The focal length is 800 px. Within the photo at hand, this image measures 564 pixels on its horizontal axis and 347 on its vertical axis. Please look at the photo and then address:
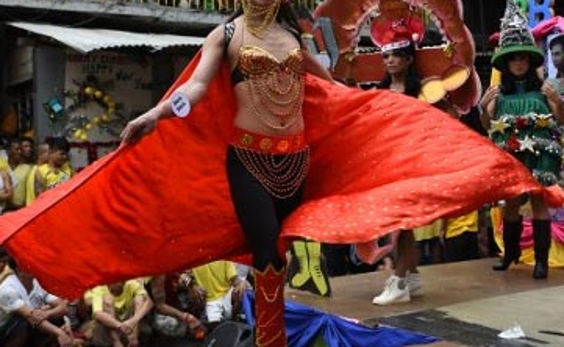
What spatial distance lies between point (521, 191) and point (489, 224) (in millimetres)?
5519

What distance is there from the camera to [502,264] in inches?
249

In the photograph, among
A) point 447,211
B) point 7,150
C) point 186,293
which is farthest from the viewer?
point 7,150

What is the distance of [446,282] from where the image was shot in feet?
18.8

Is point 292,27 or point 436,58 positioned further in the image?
point 436,58

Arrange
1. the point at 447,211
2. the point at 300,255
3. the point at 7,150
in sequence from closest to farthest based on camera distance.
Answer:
the point at 447,211
the point at 300,255
the point at 7,150

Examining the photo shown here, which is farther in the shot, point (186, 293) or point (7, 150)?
point (7, 150)

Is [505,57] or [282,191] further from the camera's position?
[505,57]

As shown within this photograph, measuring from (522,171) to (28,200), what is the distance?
6445 mm

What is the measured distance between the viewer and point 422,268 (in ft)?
21.1

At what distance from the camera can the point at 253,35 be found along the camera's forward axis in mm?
2962

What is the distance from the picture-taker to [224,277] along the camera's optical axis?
7.39m

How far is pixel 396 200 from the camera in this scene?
2841mm

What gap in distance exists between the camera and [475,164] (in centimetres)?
300

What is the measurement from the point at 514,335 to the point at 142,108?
26.9ft

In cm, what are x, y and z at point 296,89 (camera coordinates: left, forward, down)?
(-5, 298, -31)

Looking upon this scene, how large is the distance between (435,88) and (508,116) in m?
0.78

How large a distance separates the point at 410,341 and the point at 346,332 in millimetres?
401

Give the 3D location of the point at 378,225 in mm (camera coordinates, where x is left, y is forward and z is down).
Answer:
(-317, 2691, 172)

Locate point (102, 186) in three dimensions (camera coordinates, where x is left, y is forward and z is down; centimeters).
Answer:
(70, 305, 5)

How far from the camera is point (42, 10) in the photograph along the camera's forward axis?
10364 mm

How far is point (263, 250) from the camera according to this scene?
2900mm

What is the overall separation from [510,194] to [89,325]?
15.6ft
